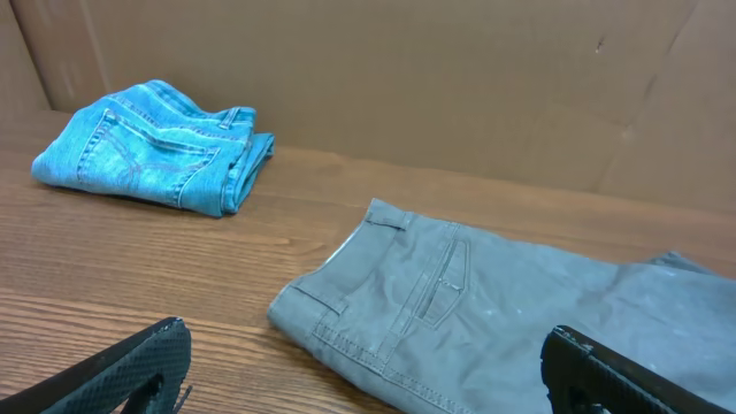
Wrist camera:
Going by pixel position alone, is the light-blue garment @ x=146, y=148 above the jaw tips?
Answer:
Yes.
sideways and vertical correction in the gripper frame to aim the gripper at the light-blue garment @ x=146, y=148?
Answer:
Left by 0.266 meters, then down by 0.059 meters.
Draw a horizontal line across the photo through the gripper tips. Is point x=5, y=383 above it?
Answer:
No.
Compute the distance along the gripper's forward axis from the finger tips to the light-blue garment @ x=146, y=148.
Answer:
~0.356 meters.
